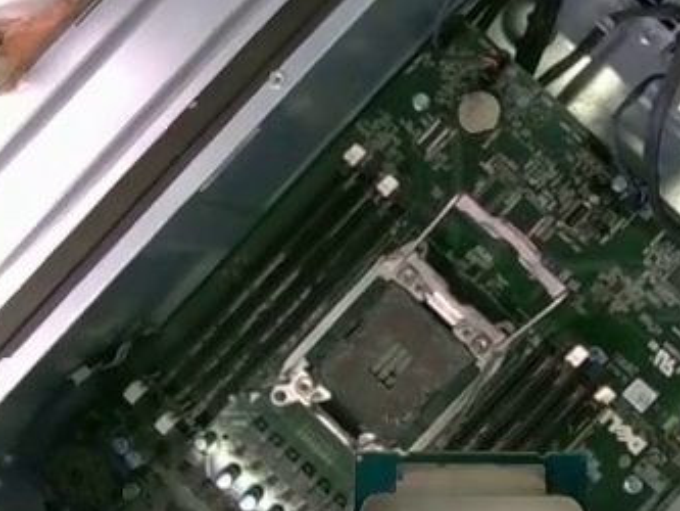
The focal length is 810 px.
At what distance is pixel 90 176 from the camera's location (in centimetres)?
42.3

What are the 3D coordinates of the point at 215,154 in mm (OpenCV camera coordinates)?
(-36, -29, 239)

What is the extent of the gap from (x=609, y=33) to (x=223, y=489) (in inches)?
11.25

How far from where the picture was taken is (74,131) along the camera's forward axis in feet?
1.391

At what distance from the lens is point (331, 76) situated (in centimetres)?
27.5

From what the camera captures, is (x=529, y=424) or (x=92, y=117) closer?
(x=529, y=424)

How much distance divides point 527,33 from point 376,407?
0.193 metres

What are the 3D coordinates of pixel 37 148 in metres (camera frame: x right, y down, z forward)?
(-0.152, -0.055, 0.426)

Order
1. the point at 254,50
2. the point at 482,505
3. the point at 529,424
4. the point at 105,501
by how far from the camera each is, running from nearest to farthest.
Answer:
1. the point at 482,505
2. the point at 254,50
3. the point at 529,424
4. the point at 105,501

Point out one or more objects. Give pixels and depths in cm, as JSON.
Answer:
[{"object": "socket", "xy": [389, 354], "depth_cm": 38.0}]

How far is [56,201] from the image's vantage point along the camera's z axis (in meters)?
0.425

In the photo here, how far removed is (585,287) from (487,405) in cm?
7.2

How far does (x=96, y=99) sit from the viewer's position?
0.423 m

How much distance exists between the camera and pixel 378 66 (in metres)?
0.349

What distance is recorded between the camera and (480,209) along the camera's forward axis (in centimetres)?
36.8

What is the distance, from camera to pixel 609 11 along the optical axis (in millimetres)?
386

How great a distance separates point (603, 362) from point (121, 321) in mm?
212

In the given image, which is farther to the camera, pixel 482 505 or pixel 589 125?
pixel 589 125
